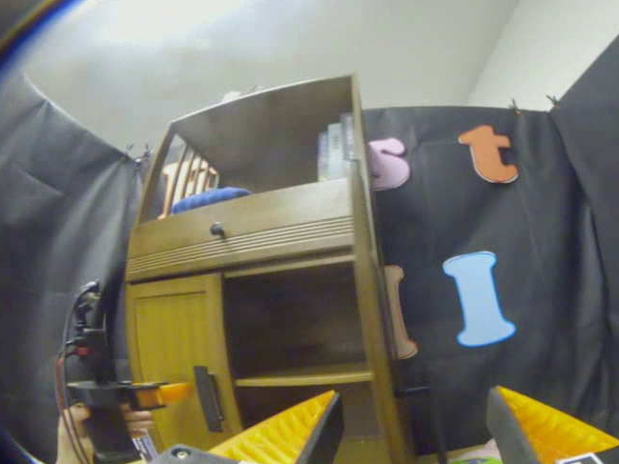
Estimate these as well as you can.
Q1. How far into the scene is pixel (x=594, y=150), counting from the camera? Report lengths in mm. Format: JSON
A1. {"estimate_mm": 681}

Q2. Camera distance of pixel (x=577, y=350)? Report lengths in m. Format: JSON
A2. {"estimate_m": 0.569}

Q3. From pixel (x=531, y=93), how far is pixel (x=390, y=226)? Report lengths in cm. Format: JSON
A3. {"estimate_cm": 131.9}

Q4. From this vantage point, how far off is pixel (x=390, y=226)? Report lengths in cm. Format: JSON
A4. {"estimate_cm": 91.3}

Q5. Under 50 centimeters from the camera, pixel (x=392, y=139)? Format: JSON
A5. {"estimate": false}

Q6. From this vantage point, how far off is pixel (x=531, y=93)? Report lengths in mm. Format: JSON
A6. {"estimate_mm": 1219}

